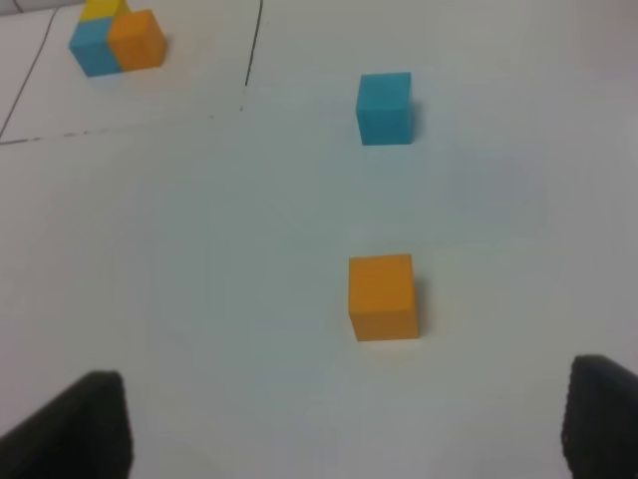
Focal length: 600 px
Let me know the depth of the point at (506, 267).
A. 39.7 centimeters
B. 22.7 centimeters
A. 39.7 centimeters
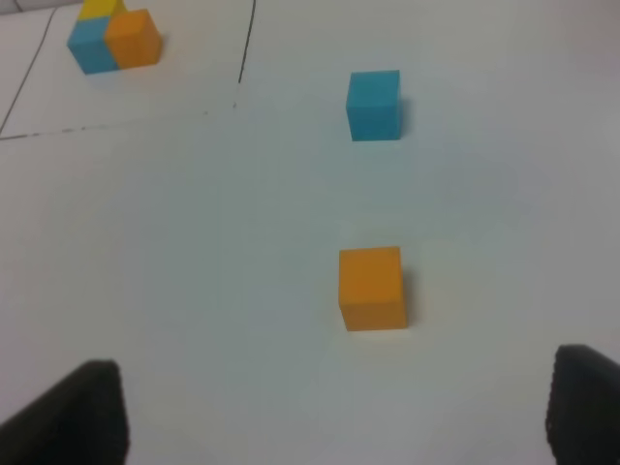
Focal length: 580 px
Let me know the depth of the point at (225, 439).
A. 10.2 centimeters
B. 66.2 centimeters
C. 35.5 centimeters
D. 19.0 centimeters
C. 35.5 centimeters
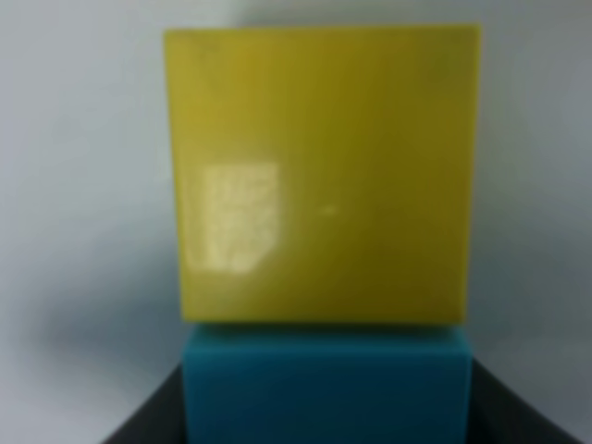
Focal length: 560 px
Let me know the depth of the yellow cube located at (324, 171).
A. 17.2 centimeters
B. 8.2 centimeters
B. 8.2 centimeters
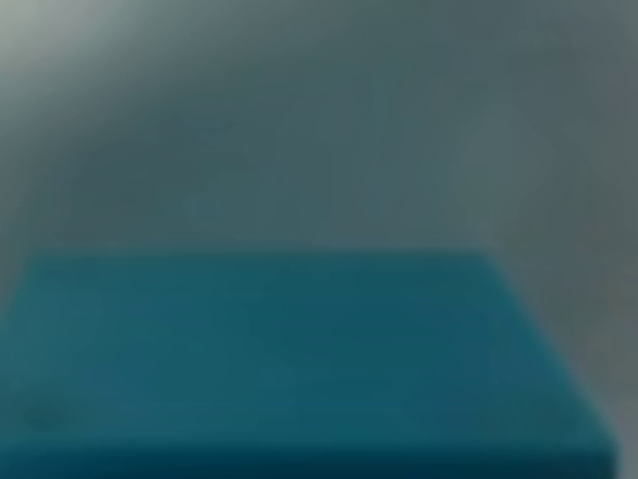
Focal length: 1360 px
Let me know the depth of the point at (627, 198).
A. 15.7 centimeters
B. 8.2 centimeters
A. 15.7 centimeters
